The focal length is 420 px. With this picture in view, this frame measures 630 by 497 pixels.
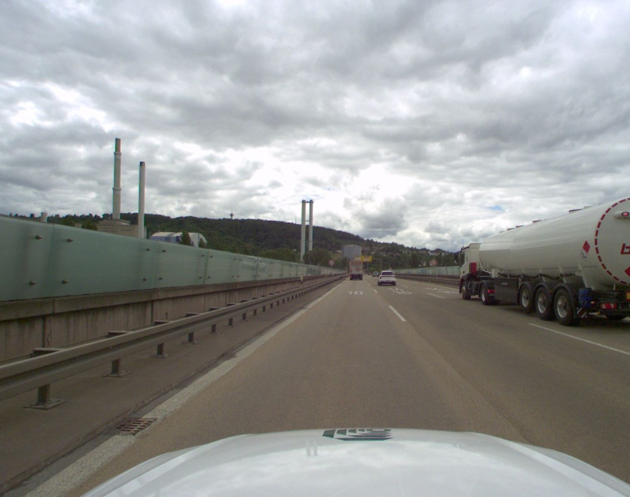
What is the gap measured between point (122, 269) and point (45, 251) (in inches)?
73.1

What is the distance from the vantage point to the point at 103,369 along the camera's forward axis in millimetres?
6158

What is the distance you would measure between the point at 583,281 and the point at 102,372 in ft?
38.3

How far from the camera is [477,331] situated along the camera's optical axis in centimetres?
1006

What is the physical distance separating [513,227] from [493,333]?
29.8 ft

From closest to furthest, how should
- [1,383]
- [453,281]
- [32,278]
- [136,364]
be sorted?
[1,383]
[32,278]
[136,364]
[453,281]

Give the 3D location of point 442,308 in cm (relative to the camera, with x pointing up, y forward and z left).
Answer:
(-249, 1712, -547)

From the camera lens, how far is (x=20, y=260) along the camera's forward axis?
5652 millimetres

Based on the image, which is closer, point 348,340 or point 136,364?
point 136,364

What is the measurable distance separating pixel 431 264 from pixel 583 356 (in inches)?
1851

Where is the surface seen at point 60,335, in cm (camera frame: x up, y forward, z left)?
(-126, 637, 365)

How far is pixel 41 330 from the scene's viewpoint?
5946 mm

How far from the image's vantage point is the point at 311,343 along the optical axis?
8.98 m

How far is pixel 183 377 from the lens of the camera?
20.0 feet

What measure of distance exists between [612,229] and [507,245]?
6.62 metres

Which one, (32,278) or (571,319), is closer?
(32,278)

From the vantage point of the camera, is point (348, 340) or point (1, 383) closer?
point (1, 383)

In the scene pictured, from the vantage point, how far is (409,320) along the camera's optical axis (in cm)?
1277

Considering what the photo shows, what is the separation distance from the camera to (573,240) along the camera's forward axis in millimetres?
10805

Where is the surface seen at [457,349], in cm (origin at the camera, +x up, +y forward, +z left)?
(-194, 779, -280)

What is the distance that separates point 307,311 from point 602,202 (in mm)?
10637

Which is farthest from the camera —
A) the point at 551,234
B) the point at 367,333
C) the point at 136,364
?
the point at 551,234

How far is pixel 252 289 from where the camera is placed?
17453 mm
